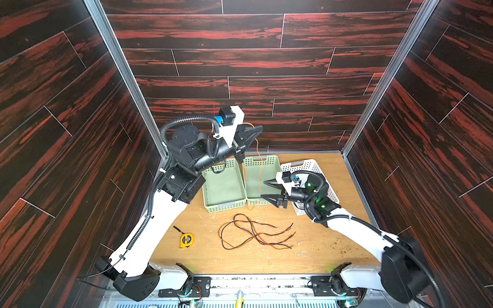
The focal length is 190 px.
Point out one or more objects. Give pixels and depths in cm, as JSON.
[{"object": "red and black cable", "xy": [268, 244], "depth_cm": 85.7}, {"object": "orange and black cable", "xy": [232, 234], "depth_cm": 89.4}]
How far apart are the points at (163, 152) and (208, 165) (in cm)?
89.9
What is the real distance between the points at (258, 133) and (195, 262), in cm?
64.9
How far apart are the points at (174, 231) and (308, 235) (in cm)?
63.9
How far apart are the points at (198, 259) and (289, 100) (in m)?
0.87
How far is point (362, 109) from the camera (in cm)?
102.0
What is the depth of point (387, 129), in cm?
87.8
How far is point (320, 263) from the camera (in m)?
0.81
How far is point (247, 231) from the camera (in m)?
0.88
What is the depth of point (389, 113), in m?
0.87
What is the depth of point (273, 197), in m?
0.67
